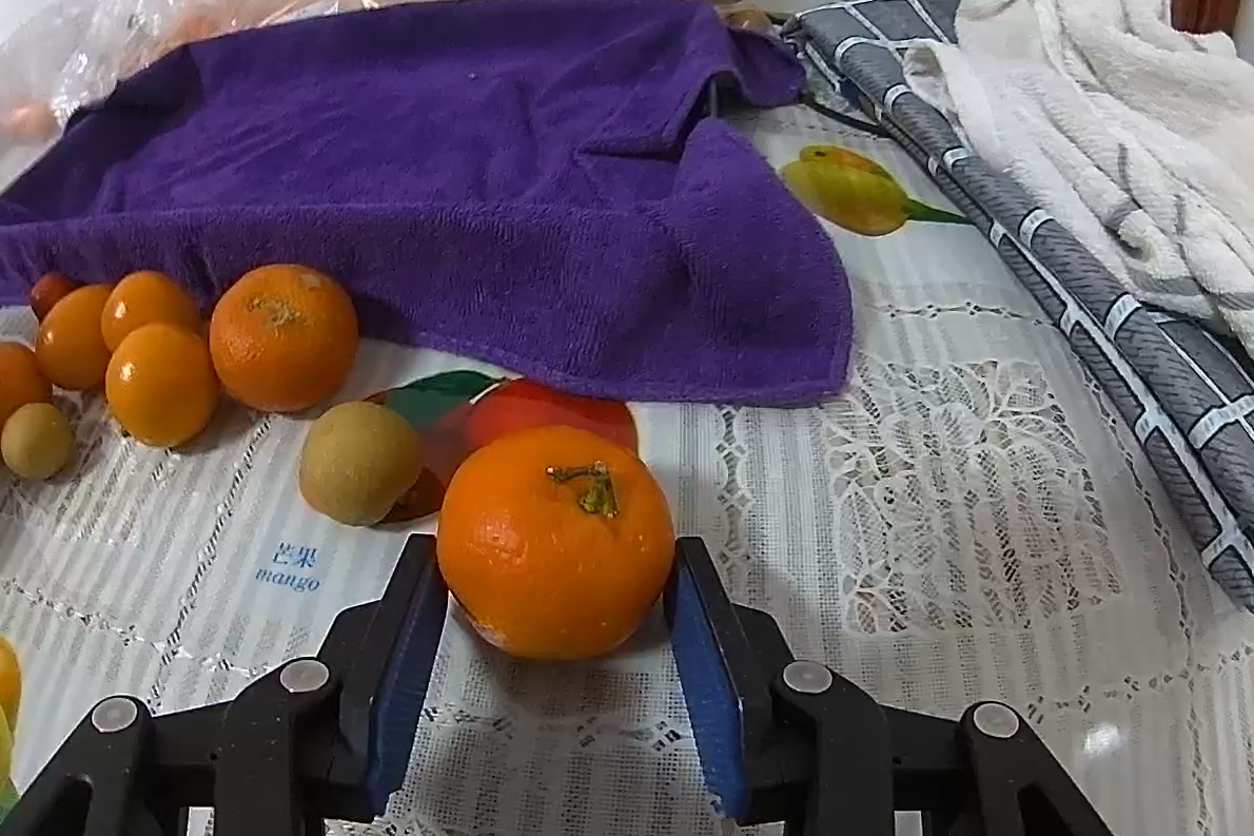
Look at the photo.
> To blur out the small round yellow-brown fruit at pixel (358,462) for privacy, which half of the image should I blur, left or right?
left
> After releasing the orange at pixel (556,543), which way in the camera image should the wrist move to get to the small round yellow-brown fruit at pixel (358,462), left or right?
left
